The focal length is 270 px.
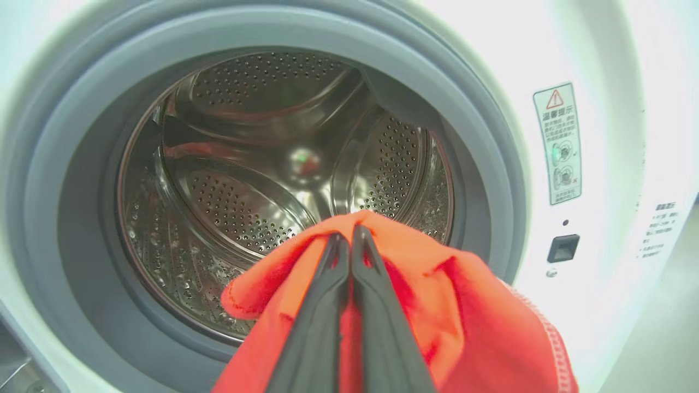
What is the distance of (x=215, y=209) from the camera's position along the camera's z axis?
0.47m

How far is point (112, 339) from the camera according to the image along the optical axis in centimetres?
17.9

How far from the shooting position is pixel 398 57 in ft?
0.40

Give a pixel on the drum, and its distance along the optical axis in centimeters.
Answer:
(246, 191), 47.6 centimeters

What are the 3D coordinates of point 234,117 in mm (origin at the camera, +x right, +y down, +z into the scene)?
(-176, -112, 408)

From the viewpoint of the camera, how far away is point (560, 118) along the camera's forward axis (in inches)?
5.87

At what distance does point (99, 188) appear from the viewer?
0.539ft

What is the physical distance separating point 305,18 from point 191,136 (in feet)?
1.22

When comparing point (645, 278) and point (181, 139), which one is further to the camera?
point (181, 139)

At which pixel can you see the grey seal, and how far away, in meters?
(480, 180), 0.160 meters

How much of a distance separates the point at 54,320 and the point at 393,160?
0.43 meters

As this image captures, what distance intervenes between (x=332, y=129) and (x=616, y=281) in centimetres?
37.7

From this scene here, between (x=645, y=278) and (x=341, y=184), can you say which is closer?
(x=645, y=278)

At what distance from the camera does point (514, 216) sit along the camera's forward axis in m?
0.17

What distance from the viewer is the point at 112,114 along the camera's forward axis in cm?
13.0

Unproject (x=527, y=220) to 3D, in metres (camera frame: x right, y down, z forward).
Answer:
(0.120, 0.020, 0.178)

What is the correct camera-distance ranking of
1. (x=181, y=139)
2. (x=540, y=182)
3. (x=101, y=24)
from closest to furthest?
(x=101, y=24) → (x=540, y=182) → (x=181, y=139)

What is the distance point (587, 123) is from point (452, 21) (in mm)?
104

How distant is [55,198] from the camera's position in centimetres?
12.8
